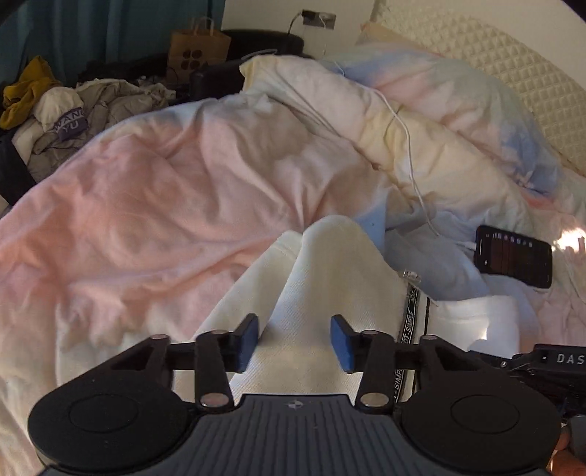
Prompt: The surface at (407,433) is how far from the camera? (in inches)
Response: ~1.8 in

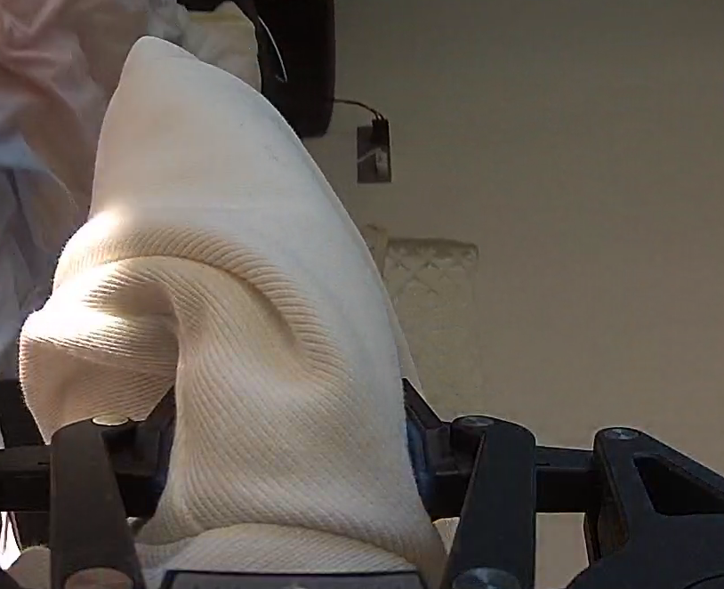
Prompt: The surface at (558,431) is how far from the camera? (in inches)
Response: ~56.6 in

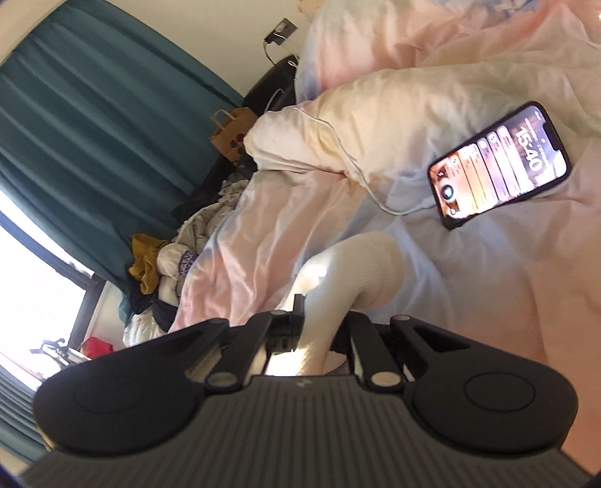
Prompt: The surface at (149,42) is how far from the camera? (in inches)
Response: ~53.2 in

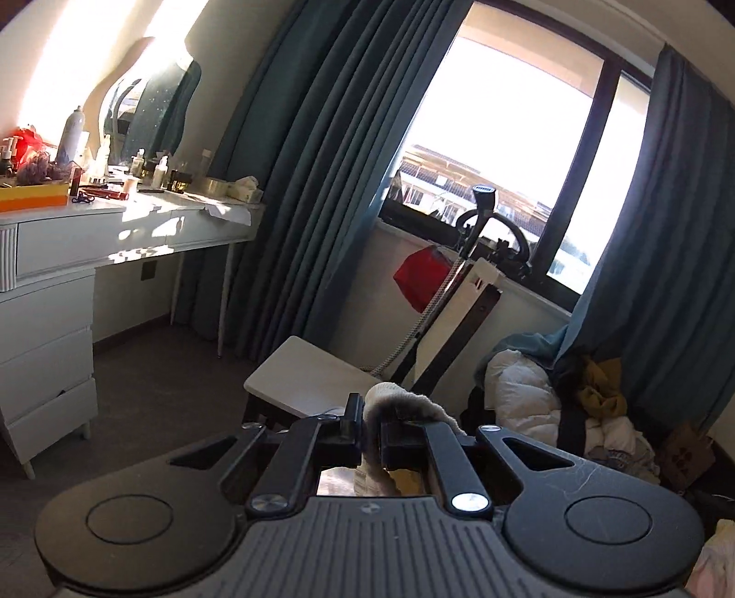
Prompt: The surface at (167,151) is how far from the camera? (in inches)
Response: ~41.5 in

